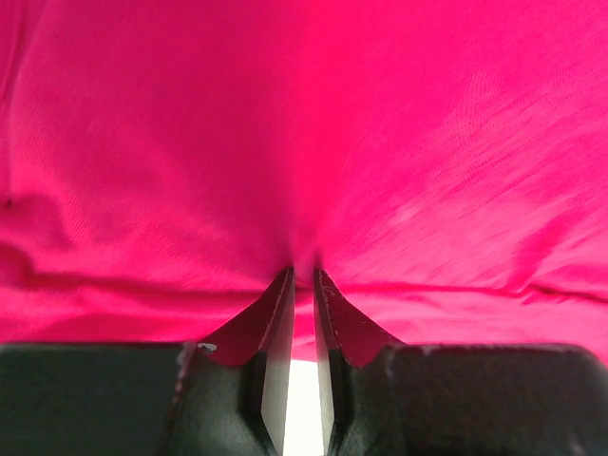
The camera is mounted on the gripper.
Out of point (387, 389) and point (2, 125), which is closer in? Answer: point (387, 389)
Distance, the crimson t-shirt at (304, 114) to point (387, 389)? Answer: 3.3 in
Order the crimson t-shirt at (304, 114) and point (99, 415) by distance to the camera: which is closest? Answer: point (99, 415)
